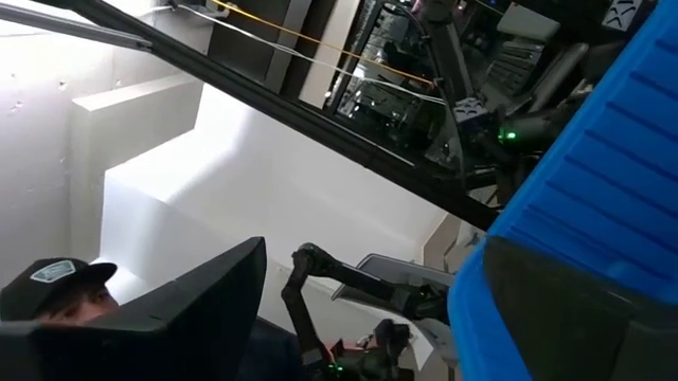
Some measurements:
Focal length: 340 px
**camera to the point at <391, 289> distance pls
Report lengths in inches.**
29.1 in

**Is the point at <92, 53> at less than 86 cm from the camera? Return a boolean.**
false

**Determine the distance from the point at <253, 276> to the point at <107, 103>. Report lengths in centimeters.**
265.9 cm

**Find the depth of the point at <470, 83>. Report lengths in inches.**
18.4 in

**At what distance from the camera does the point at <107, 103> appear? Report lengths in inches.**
86.6 in

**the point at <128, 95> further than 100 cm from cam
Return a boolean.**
true

